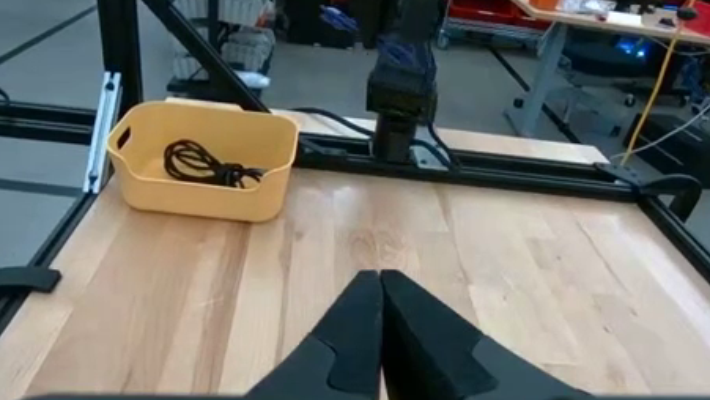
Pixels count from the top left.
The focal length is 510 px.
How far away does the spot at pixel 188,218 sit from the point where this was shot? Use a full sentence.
Along the camera's viewing axis, the spot at pixel 188,218 is 55 centimetres out.
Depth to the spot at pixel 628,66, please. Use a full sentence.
Relative to the camera, the spot at pixel 628,66 sits at a depth of 301 centimetres.
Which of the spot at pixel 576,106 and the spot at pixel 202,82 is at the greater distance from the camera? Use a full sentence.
Of the spot at pixel 576,106 and the spot at pixel 202,82, the one sitting further away is the spot at pixel 576,106.
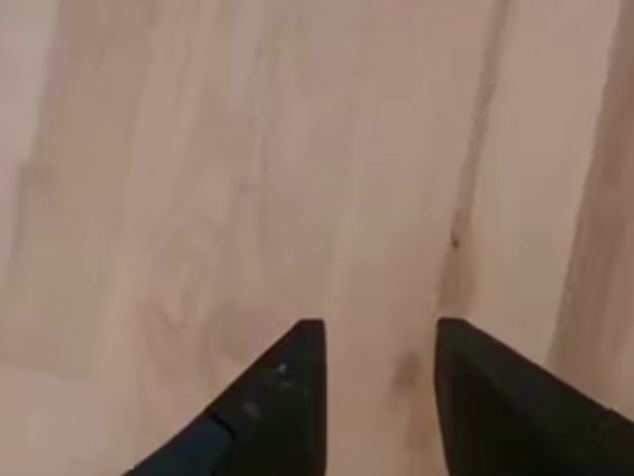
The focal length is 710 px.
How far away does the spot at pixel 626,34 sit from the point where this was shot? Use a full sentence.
Along the camera's viewing axis, the spot at pixel 626,34 is 28 centimetres out.
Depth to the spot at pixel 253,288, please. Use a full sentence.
Relative to the camera, the spot at pixel 253,288 sits at a depth of 30 centimetres.
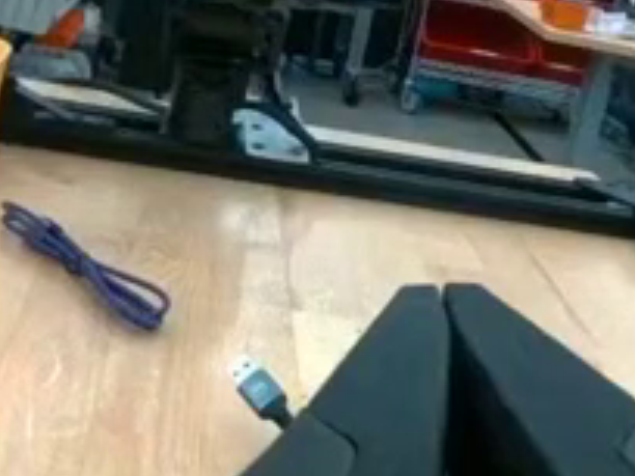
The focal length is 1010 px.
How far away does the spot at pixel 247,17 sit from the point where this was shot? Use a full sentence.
Along the camera's viewing axis, the spot at pixel 247,17 is 70 centimetres out.
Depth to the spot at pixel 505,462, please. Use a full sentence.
Relative to the camera, the spot at pixel 505,462 sits at a depth of 8 centimetres.
